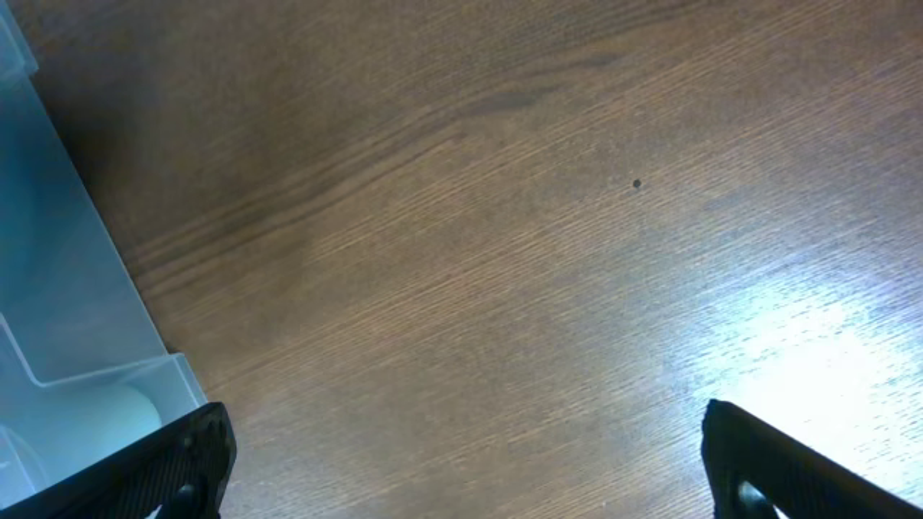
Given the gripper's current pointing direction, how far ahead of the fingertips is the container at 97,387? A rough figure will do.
Roughly 13 centimeters.
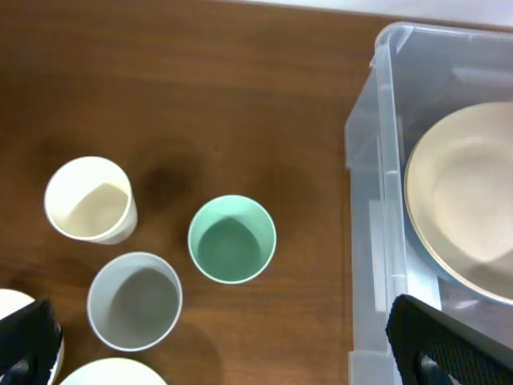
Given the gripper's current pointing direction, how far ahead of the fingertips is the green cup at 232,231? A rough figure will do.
Roughly 25 centimeters.
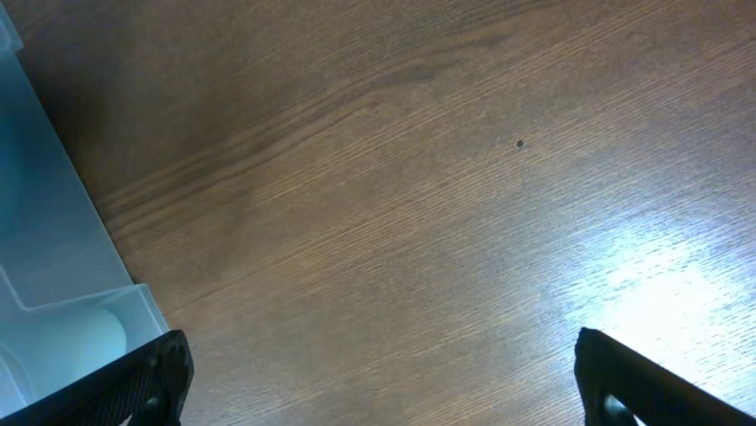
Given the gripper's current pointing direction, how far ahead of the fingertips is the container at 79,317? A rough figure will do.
Roughly 13 centimeters.
